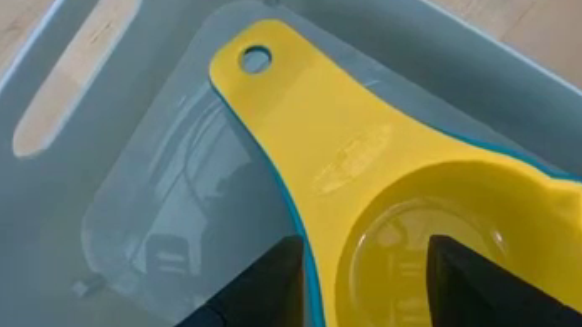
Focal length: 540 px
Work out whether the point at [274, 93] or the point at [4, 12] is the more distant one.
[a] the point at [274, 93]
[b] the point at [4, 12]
b
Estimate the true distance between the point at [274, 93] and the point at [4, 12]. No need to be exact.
5 inches.
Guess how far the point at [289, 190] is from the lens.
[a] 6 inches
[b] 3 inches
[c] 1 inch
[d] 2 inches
a
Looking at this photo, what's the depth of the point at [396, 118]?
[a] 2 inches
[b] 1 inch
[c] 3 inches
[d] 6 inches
d
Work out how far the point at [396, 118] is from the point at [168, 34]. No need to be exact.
3 inches.
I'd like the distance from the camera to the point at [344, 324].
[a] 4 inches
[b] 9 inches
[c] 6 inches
c
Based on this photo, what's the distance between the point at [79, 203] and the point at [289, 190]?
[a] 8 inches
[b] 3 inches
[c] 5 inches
b
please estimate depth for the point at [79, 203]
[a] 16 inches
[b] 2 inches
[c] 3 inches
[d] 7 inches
d
